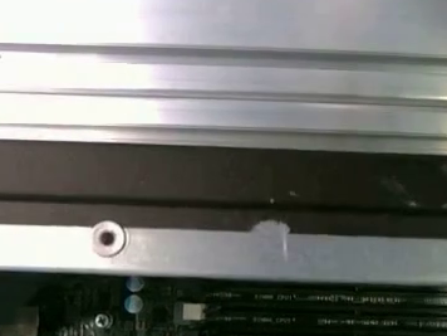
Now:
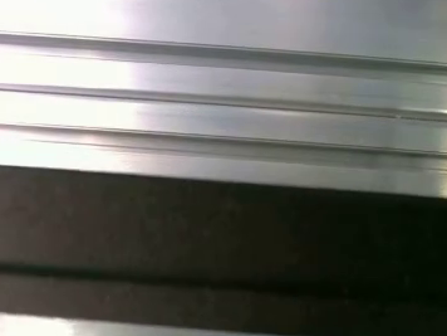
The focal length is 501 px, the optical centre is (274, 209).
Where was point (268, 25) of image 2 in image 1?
[349, 30]
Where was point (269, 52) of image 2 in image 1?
[351, 53]
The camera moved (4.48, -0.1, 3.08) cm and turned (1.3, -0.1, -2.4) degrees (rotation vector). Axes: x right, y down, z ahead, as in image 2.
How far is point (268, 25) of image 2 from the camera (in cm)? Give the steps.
Same point in image 1: (349, 30)
Lens distortion: small
Without the rotation = (349, 30) rotated by (-1.3, 0.1, 2.4) degrees = (356, 46)
Disparity in x = 356 - 268 = 88 px
Pixels from centre = 356 - 274 = 82 px
Depth = (focal length * move right - pixels from centre * move ahead) / disparity = (501 * 4.48 - 82 * 3.08) / 88 = (2244.48 - 252.56) / 88 = 1991.92 / 88 = 22.6 cm
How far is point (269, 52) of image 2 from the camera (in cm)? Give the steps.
Same point in image 1: (351, 53)
Lens distortion: small
Without the rotation = (351, 53) rotated by (-1.3, 0.1, 2.4) degrees = (358, 69)
Disparity in x = 358 - 269 = 89 px
Pixels from centre = 358 - 274 = 84 px
Depth = (focal length * move right - pixels from centre * move ahead) / disparity = (501 * 4.48 - 84 * 3.08) / 89 = (2244.48 - 258.72) / 89 = 1985.76 / 89 = 22.3 cm
